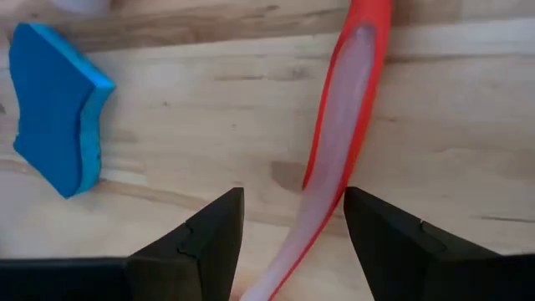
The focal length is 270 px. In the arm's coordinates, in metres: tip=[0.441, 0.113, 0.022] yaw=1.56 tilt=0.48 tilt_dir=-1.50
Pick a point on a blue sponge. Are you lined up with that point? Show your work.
Blue sponge: at (63, 89)
Where the gripper would land: (312, 179)
Offset right in the image ≈ -0.160 m
Offset up in the image ≈ 0.028 m
Image right, in the arm's axes = (cos(yaw), sin(yaw)) = (cos(1.56), sin(1.56)) = (0.011, 1.000)
Image up, in the arm's axes = (-sin(yaw), cos(yaw)) = (-1.000, 0.011)
Move = offset right · image right + offset up · image up = -0.160 · (0.011, 1.000) + 0.028 · (-1.000, 0.011) = (-0.030, -0.160) m
New position = tip + move = (0.441, 0.113) + (-0.030, -0.160) = (0.411, -0.047) m
Length of the move = √((-0.030)² + (-0.160)²) = 0.163 m
Lined up (within 0.02 m)? 0.163 ≥ 0.02, so no
